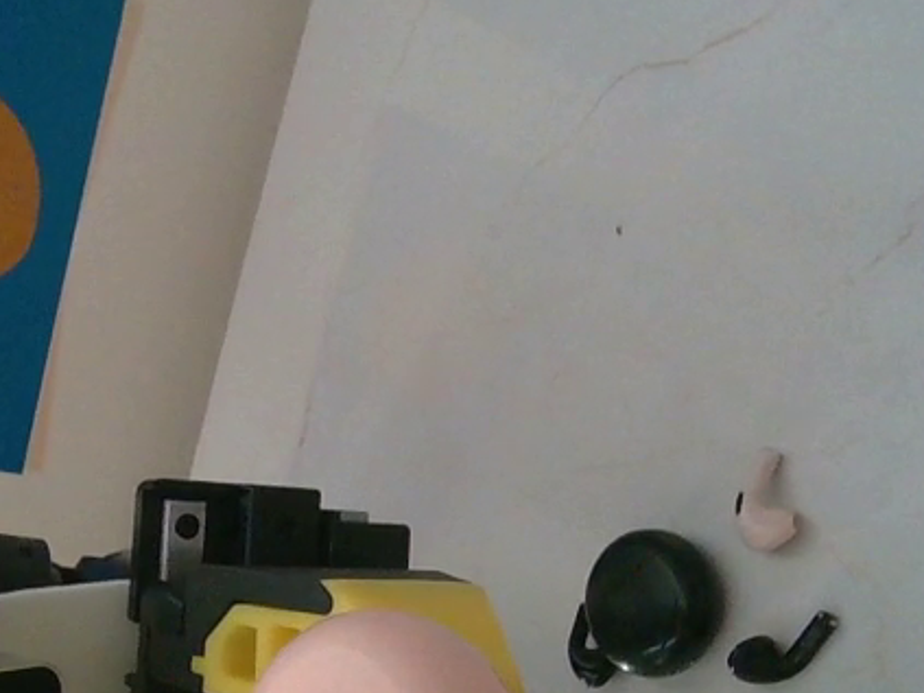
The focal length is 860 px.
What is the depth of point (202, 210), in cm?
76.4
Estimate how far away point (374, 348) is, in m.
0.509
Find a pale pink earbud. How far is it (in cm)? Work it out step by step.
Pixel: (767, 525)
Edges: (755, 473), (774, 550)
Apparent size = √((774 − 755)² + (550 − 473)²) = 79 px
Actual size ≈ 2.5 cm
Distance = focal length × actual size / apparent size = 860 × 2.5 / 79 = 27.2 cm
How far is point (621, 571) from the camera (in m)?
0.295
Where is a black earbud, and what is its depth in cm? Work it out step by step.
Pixel: (756, 659)
Edges: (731, 672), (832, 635)
Apparent size = √((832 − 731)² + (672 − 635)²) = 108 px
Actual size ≈ 3.0 cm
Distance = focal length × actual size / apparent size = 860 × 3.0 / 108 = 23.9 cm
